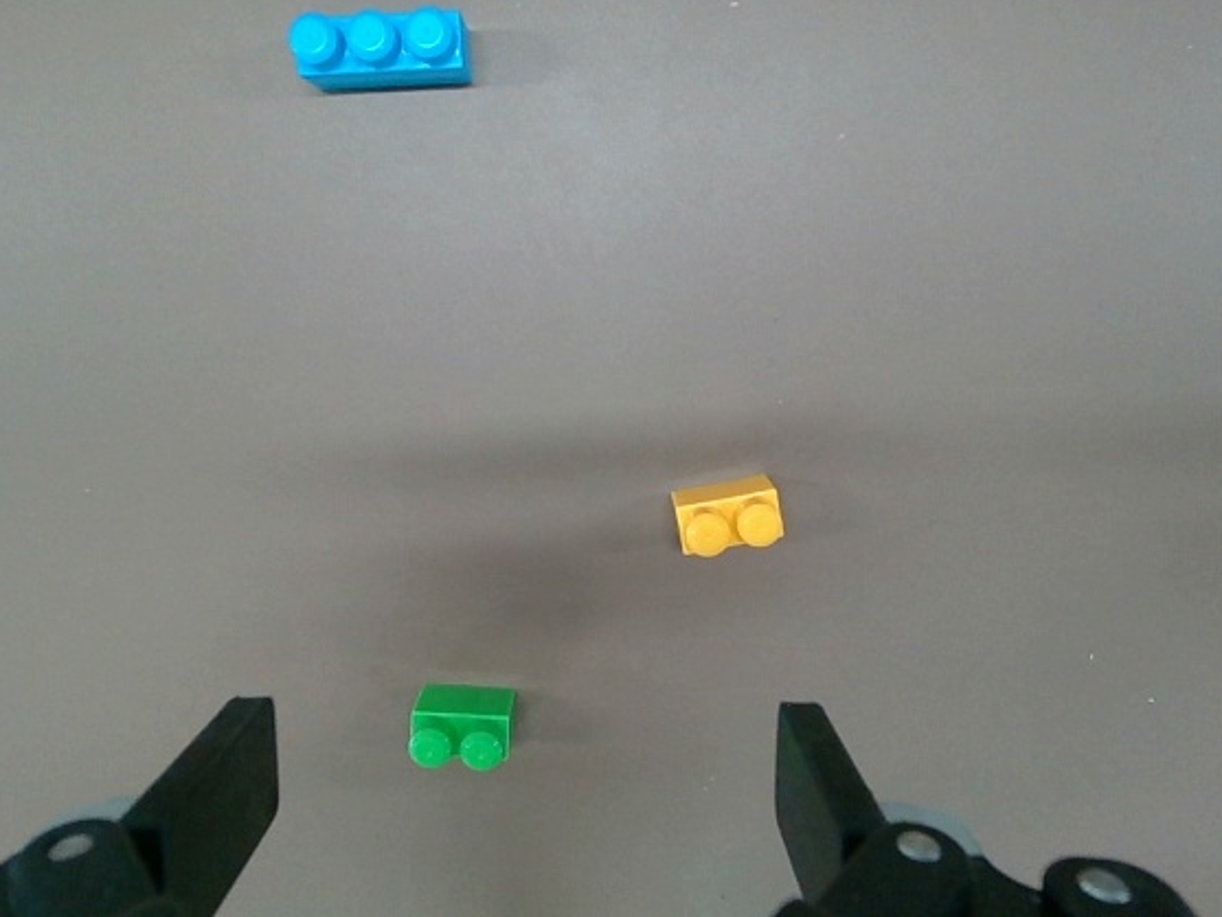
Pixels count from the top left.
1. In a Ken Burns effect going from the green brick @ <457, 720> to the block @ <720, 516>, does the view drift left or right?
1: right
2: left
1
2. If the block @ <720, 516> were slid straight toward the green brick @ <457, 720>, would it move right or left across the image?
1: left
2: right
1
